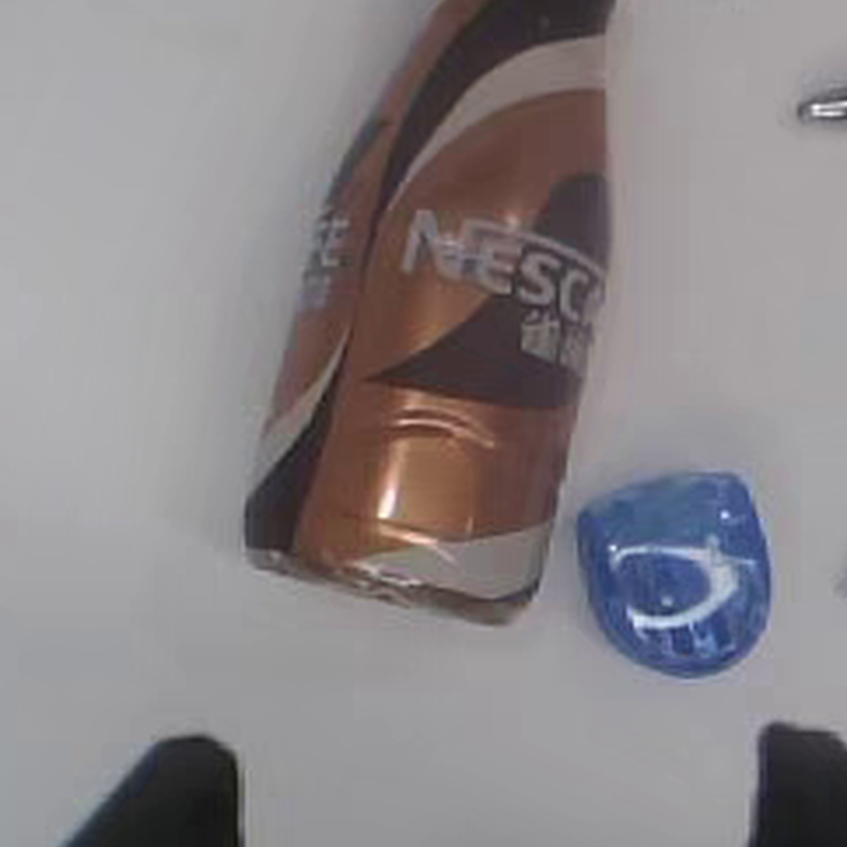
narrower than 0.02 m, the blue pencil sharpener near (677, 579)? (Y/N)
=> N
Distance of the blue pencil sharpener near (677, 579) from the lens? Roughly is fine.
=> 35 cm
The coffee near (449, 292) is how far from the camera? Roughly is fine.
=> 31 cm
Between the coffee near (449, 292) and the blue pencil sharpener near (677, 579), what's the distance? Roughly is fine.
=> 8 cm
